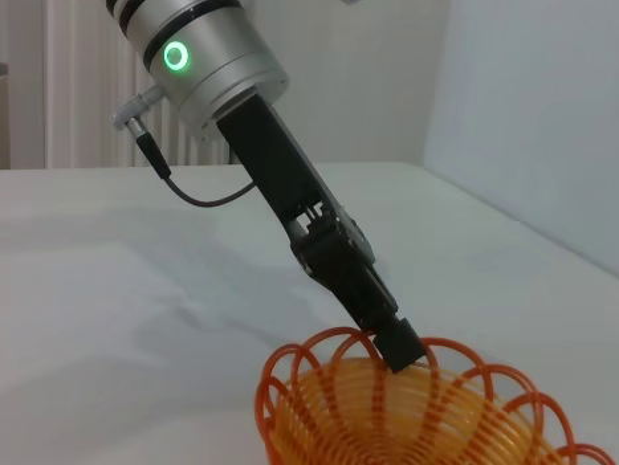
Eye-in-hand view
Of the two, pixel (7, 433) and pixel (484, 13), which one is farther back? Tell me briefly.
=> Farther: pixel (484, 13)
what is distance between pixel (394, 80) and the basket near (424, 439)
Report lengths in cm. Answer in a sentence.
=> I'd say 73.2 cm.
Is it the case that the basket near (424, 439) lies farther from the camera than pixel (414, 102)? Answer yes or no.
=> No.
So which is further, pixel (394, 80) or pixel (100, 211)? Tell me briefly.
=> Pixel (394, 80), I'd say.
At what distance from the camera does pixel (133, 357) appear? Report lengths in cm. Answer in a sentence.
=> That's 43.8 cm.
